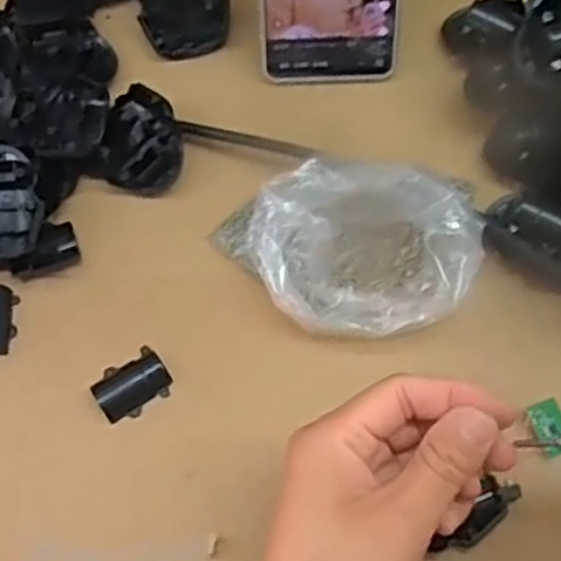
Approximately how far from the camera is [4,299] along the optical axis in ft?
1.370

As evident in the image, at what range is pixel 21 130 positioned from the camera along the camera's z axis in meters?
0.426

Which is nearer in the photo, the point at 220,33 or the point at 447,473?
the point at 447,473

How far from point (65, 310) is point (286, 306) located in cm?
12.4

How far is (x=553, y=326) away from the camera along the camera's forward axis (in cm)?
40.6

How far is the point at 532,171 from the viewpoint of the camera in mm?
439

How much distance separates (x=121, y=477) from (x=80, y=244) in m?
0.131

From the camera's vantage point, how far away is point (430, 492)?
27.2cm

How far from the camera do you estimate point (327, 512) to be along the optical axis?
10.53 inches

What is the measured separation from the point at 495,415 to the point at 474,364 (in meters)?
0.134

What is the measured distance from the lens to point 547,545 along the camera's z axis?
37.0 centimetres

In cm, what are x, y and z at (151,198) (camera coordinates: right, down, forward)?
(-7.3, -4.7, 44.3)

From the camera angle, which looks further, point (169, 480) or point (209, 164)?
point (209, 164)

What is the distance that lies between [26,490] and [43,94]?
219 mm

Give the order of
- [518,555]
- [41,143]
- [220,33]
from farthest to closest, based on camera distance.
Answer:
[220,33], [41,143], [518,555]

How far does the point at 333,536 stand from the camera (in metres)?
0.265

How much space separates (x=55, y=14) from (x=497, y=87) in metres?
0.260

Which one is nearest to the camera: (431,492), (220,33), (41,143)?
(431,492)

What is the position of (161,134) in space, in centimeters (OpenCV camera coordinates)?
(-6.7, -8.2, 43.7)

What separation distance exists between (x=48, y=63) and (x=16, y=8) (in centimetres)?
3.6

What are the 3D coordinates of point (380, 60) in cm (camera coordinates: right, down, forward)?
(5.8, -12.8, 45.9)

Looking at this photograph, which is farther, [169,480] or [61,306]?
[61,306]

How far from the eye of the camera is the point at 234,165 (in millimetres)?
453
